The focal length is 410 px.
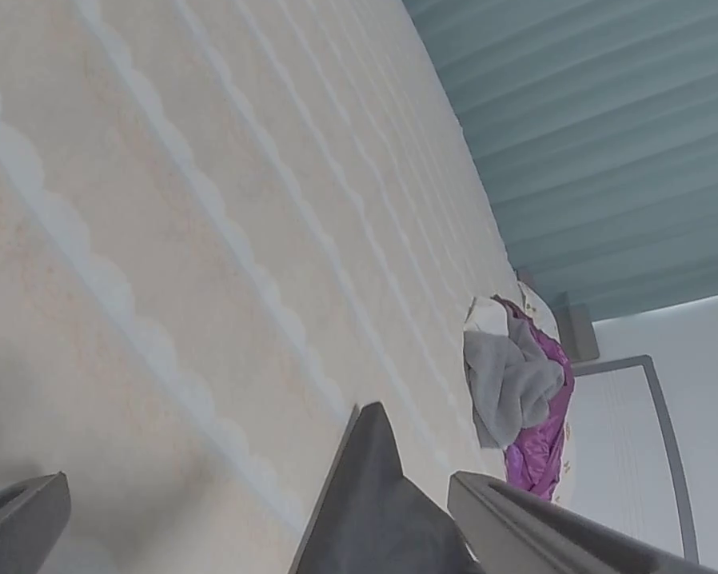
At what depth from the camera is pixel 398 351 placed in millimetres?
363

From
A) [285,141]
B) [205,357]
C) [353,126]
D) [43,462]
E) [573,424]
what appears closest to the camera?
[43,462]

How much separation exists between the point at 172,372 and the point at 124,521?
61mm

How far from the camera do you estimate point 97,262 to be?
0.132 metres

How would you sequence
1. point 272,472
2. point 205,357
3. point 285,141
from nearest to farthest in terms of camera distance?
1. point 205,357
2. point 272,472
3. point 285,141

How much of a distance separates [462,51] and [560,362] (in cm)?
121.9

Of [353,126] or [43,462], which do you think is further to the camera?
[353,126]

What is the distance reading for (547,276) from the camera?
6.140ft

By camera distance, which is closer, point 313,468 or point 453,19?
point 313,468

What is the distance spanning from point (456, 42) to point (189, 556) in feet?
5.471

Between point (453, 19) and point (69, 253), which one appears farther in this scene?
point (453, 19)

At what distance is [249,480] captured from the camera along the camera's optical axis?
179mm

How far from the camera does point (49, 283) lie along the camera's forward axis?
11.3 cm

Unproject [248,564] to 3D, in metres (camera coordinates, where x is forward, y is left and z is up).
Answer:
(0.164, 0.045, -0.129)

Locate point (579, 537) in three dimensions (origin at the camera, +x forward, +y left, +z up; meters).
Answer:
(0.061, -0.039, -0.041)

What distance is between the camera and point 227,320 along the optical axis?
18.8 centimetres

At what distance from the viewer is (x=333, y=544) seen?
0.205 metres

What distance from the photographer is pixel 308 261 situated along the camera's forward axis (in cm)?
26.3

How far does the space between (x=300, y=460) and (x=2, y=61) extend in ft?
0.764

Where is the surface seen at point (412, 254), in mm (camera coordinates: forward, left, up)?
(456, -59, 35)

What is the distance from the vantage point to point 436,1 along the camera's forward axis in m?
1.332

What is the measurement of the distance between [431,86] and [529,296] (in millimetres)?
883

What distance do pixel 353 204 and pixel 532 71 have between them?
1422 millimetres
